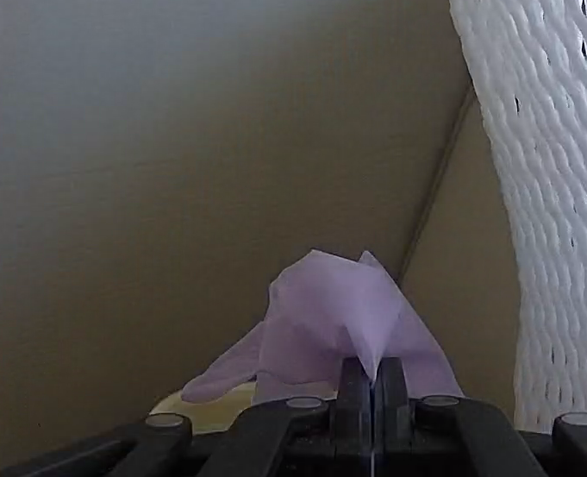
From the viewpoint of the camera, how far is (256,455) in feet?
0.270

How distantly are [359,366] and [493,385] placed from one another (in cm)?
38.9

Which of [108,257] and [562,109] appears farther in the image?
[108,257]

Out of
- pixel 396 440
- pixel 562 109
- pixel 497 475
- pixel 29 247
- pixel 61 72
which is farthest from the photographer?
pixel 29 247

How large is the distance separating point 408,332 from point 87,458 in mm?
77

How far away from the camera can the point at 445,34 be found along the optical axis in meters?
0.394

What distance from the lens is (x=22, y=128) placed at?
33.3 centimetres

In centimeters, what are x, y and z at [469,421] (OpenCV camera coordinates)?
(2.7, 2.9, 9.2)

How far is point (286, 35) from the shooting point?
1.163 ft

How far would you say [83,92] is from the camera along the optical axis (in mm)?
332

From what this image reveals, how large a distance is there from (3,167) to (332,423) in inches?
12.33

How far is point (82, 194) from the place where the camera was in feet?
1.249

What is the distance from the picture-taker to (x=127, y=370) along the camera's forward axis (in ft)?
1.716

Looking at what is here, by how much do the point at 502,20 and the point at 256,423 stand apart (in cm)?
12.8

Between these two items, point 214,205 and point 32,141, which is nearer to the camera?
point 32,141

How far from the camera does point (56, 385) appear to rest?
0.501 m

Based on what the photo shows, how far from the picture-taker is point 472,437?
0.281ft

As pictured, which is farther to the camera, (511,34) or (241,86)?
(241,86)

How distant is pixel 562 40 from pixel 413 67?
0.876ft

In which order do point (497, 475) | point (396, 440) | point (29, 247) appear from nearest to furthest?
point (497, 475), point (396, 440), point (29, 247)

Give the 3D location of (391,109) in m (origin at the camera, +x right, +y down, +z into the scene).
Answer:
(0.068, -0.090, 0.425)

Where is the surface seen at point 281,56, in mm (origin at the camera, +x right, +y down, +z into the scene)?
(-9, -108, 363)

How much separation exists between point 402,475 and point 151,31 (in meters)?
0.290
